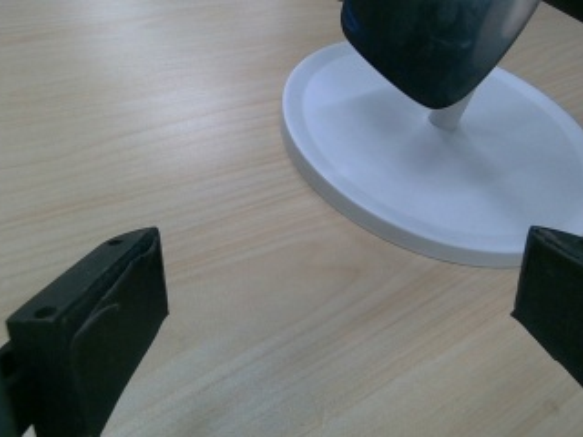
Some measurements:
Of the surface at (347, 44) and the surface at (542, 132), is the latter farther from the camera? (Y/N) Answer: N
Work out how much farther the surface at (540, 53) lies from the camera than the surface at (527, 410) does. Answer: 8.3 in
how far away is the surface at (186, 153) from the camera in this shot Answer: 8.8 in
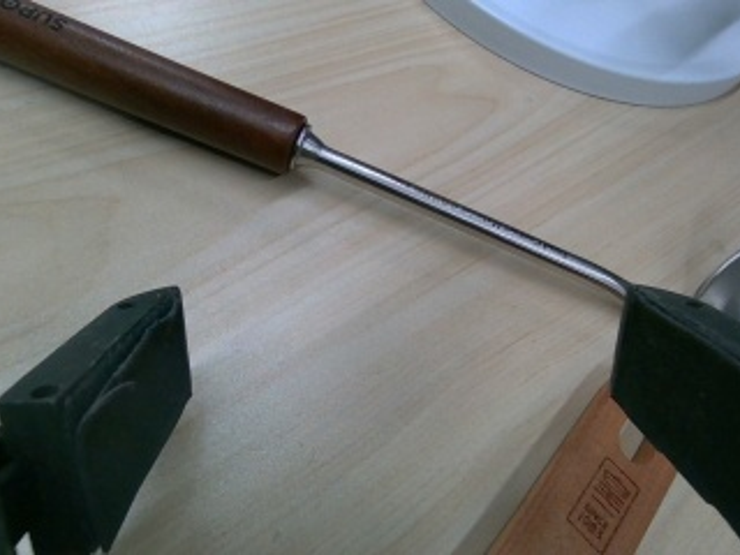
how far away is the surface at (435, 366) from the camera in this shot Answer: 5.3 in
